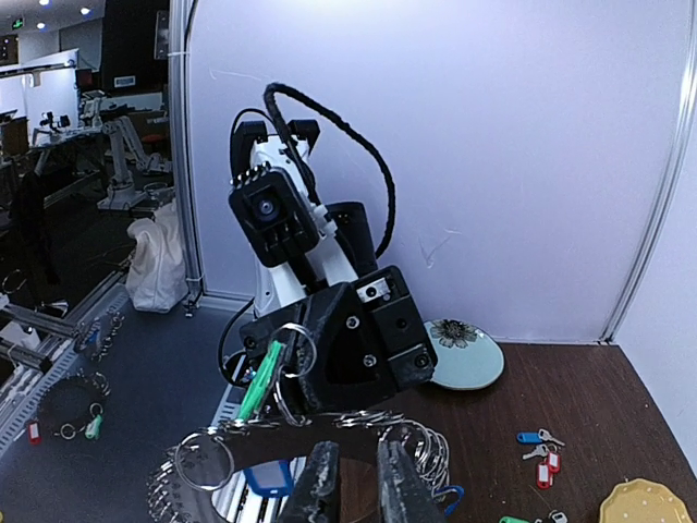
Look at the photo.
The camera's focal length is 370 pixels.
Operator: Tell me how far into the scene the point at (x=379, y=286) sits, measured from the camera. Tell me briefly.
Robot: 210 mm.
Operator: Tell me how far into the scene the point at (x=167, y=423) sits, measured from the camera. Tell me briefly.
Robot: 493 mm.
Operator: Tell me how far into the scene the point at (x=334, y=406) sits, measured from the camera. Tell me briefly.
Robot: 129 mm.
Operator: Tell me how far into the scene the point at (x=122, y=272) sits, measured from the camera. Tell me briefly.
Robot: 849 mm.
